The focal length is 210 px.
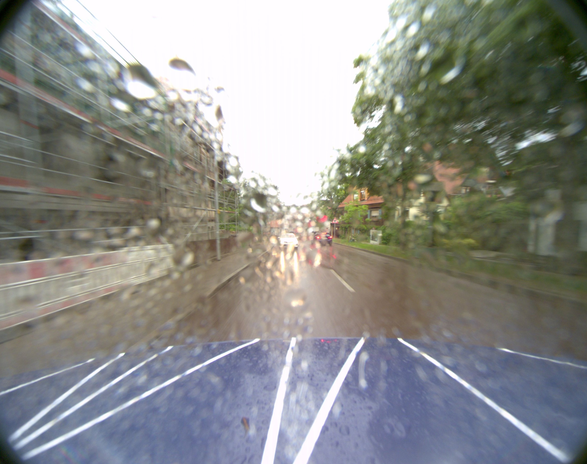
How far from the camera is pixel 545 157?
796 cm

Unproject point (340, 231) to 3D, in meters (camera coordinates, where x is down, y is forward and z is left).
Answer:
(-0.52, 35.81, -7.99)

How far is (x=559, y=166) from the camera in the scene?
5.17 meters

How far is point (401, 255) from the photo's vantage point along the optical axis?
11.1 m

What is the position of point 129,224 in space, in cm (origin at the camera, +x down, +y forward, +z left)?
(-47, 991, 792)

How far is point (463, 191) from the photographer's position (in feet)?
94.6

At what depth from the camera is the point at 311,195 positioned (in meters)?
41.9

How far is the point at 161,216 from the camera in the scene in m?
10.4

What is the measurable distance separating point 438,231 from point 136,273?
1777 cm

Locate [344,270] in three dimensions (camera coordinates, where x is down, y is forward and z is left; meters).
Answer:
(1.45, 8.31, -2.00)

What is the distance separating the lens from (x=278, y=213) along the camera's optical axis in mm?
35636

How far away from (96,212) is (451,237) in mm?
22814

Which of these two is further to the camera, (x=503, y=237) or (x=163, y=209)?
(x=503, y=237)

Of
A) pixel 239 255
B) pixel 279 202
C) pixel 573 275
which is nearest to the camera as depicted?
pixel 573 275

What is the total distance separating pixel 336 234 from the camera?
3821 cm

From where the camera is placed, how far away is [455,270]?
6.88 meters

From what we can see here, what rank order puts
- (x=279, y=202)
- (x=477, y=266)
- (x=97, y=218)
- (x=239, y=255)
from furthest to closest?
(x=279, y=202)
(x=239, y=255)
(x=97, y=218)
(x=477, y=266)

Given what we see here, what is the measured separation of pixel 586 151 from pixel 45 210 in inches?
717

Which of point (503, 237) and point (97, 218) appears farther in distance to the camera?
point (503, 237)

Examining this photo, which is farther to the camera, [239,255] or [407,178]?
[239,255]

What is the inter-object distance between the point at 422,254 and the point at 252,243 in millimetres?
14526

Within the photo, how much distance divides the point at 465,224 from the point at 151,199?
21.9 metres

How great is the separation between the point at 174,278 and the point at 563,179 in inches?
440
